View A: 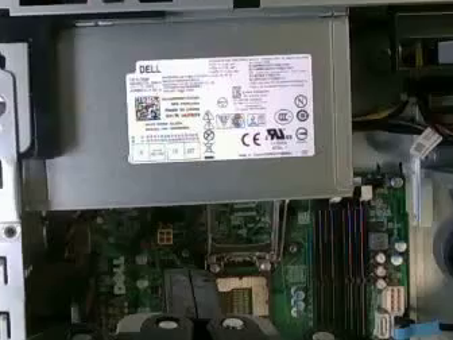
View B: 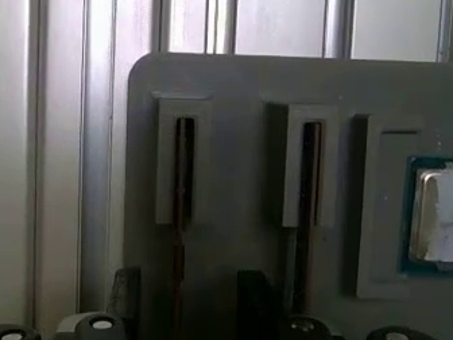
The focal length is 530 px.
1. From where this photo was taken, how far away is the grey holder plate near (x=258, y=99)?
16.9 centimetres
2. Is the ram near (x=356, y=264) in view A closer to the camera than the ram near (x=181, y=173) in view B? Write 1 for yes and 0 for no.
0
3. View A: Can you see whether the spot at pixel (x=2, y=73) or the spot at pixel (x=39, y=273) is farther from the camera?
The spot at pixel (x=39, y=273)
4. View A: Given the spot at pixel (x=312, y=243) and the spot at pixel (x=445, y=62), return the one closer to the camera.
The spot at pixel (x=445, y=62)
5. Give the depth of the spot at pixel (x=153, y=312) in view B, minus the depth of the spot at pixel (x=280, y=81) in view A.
-5.1 centimetres
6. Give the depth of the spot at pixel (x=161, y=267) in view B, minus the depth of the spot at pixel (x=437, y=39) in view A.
-6.5 centimetres
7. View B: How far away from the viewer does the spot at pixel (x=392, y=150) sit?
17.2 centimetres
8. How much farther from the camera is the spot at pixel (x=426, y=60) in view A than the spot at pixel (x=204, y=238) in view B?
7.2 centimetres
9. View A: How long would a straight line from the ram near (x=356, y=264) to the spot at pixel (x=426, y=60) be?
18.0 centimetres
